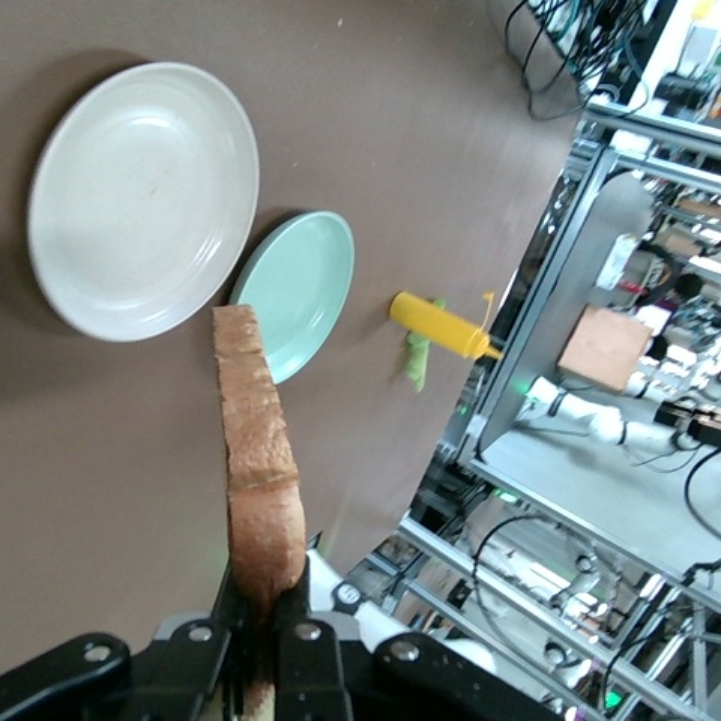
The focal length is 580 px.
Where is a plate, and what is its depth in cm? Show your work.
Pixel: (143, 199)
Endpoints: (143, 66), (143, 338)
Size in the image = 338 − 66 = 272 px
Physical size ≈ 19.6 cm
Depth = focal length × physical size / size in the image = 580 × 19.6 / 272 = 41.8 cm
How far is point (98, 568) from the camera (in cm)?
60.1
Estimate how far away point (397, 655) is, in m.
0.107
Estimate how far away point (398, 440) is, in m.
1.322
